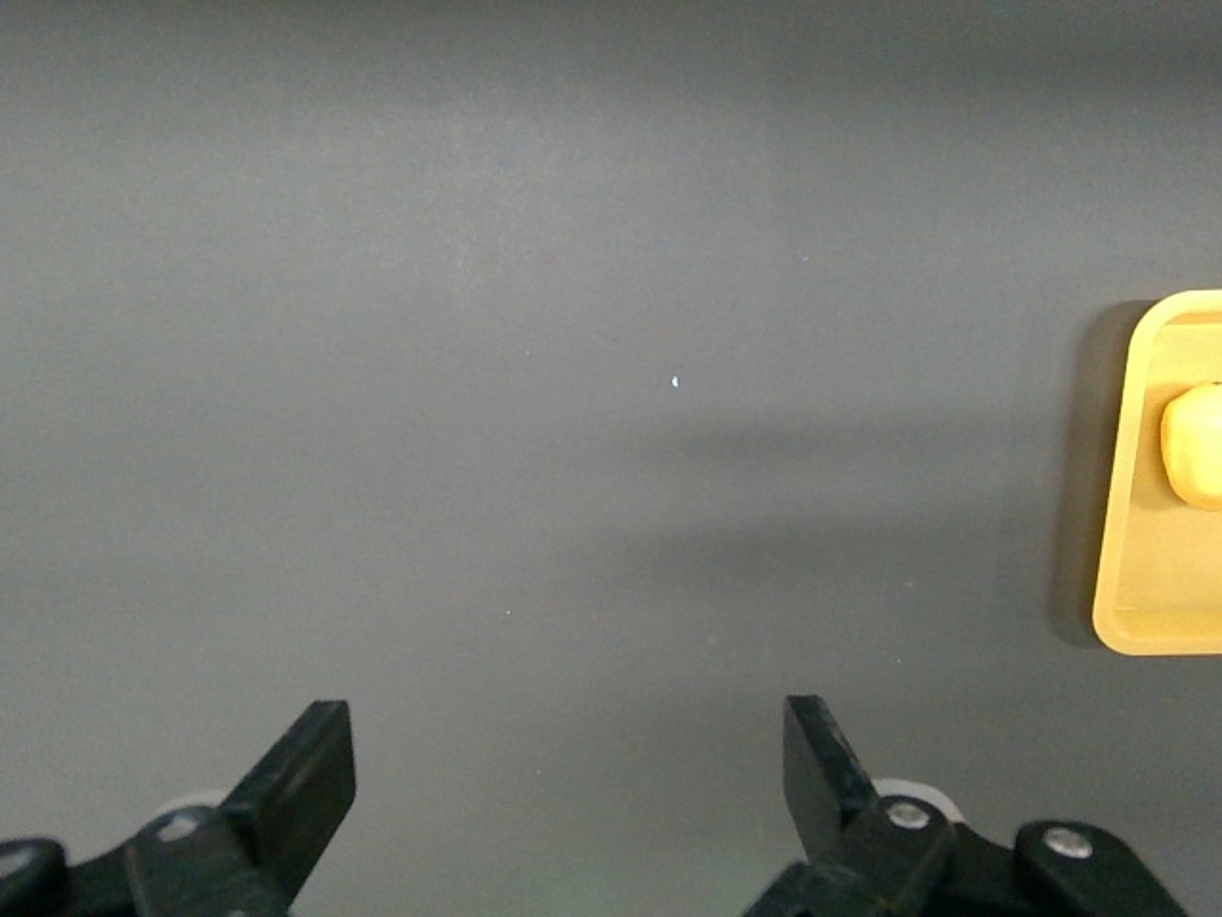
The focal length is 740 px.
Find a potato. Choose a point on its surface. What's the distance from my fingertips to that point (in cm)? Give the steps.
Where the fingertips would meet: pixel (570, 746), depth ≈ 16.4 cm
Potato: pixel (1192, 444), depth ≈ 48.9 cm
Ahead = object depth − fingertip depth = 48.9 − 16.4 = 32.5 cm
Right of the fingertips ≈ 39.4 cm
Down from the fingertips ≈ -7.7 cm
Straight-line distance = √(ahead² + right² + down²) = √(32.5² + 39.4² + (-7.7)²) = 51.7 cm
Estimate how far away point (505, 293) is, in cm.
51.5
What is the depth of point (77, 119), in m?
0.492
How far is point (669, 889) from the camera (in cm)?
63.5
